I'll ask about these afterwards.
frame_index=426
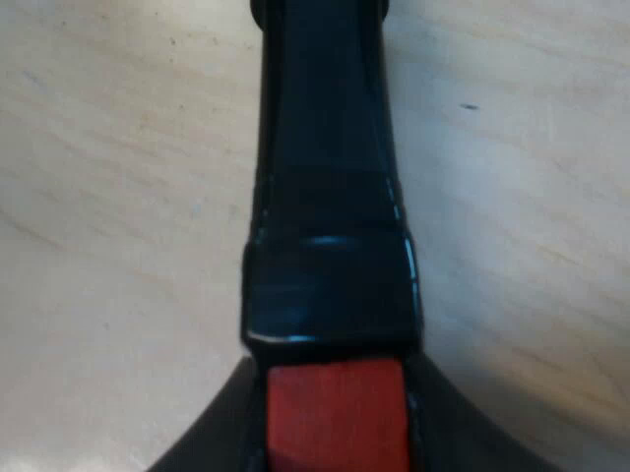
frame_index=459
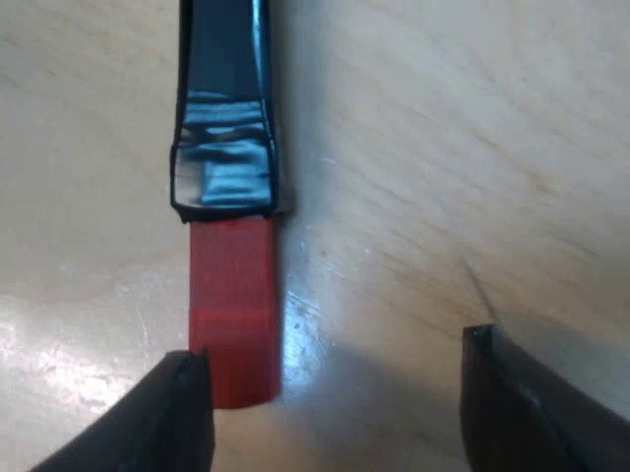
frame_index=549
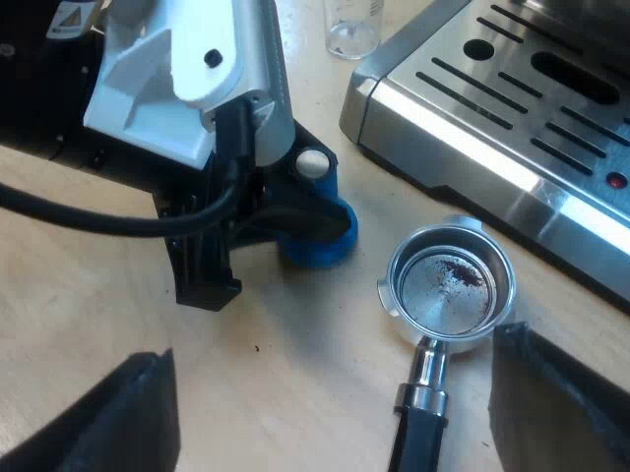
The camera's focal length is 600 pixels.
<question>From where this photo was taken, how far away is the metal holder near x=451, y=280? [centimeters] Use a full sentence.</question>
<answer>The range from the camera to the metal holder near x=451, y=280 is 30.5 cm.</answer>
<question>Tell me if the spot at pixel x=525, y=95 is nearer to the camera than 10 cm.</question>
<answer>no</answer>
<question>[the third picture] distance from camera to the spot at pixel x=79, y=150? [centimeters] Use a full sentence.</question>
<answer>The estimated depth of the spot at pixel x=79, y=150 from the camera is 23.7 cm.</answer>
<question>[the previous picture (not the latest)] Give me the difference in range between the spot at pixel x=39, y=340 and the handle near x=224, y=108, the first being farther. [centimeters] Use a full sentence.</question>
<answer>The spot at pixel x=39, y=340 is farther from the camera than the handle near x=224, y=108 by 2.4 cm.</answer>
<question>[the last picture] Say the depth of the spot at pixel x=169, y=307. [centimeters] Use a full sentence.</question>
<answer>From the lens, the spot at pixel x=169, y=307 is about 35.2 cm away.</answer>
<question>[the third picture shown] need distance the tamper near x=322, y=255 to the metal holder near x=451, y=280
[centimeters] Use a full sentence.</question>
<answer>Measured in 3D, the distance from the tamper near x=322, y=255 to the metal holder near x=451, y=280 is 7.8 cm.</answer>
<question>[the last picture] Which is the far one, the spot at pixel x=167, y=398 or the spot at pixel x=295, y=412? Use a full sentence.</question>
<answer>Of the spot at pixel x=167, y=398 and the spot at pixel x=295, y=412, the one with the larger depth is the spot at pixel x=295, y=412.</answer>
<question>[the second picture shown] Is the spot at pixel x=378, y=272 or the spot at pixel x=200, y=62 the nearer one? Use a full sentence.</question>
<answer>Looking at the spot at pixel x=378, y=272 and the spot at pixel x=200, y=62, the camera sits closer to the spot at pixel x=200, y=62.</answer>
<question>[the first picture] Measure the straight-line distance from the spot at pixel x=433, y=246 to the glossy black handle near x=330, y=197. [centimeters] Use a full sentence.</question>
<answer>The segment joining the spot at pixel x=433, y=246 and the glossy black handle near x=330, y=197 has a length of 5.0 cm.</answer>
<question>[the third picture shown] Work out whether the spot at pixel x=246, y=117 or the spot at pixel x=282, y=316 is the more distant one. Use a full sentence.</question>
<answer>When the spot at pixel x=246, y=117 and the spot at pixel x=282, y=316 are compared by camera distance, the farther is the spot at pixel x=282, y=316.</answer>
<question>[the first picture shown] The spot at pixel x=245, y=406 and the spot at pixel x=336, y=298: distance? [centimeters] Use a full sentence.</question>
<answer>A string stretched from the spot at pixel x=245, y=406 to the spot at pixel x=336, y=298 would measure 2.1 cm.</answer>
